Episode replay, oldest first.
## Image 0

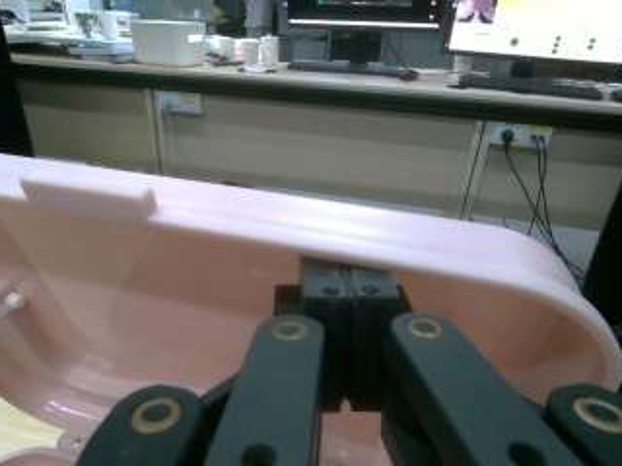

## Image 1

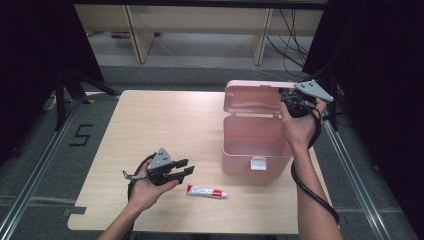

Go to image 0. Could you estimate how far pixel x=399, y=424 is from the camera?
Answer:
0.07 meters
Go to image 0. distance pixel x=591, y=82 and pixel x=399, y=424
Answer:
1.83 meters
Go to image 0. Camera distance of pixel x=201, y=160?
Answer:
1.64 meters
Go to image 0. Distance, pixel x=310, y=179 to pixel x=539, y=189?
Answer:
0.77 meters
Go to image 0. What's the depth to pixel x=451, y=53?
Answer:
1.53 meters
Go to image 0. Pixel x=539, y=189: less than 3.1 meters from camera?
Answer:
yes
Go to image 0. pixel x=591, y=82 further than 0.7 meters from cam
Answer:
yes
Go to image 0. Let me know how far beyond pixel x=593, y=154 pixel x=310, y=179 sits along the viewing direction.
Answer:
0.26 meters
